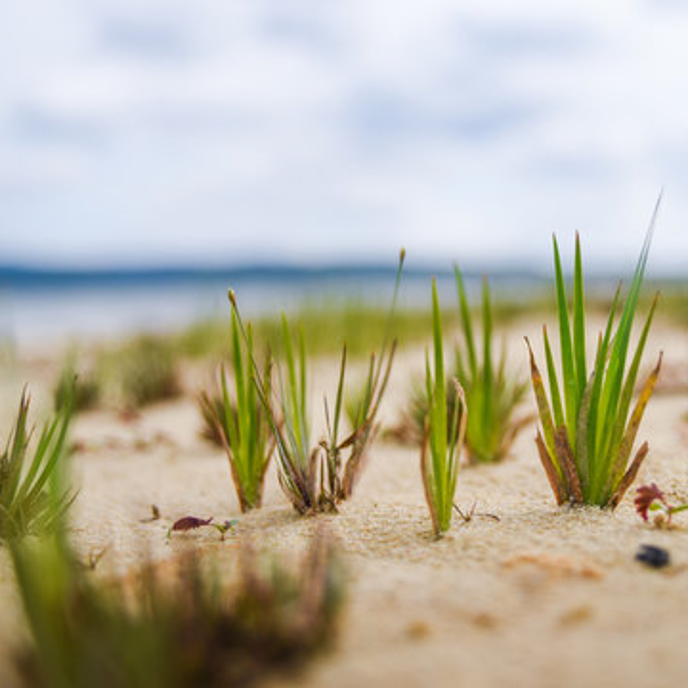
<question>How far is the brown grass blade seen at [427, 476] from where the picture was taken?</question>
<answer>40.0 centimeters</answer>
<question>Measure longest side of the brown grass blade seen at [427, 476].</question>
<answer>5.1 centimeters</answer>
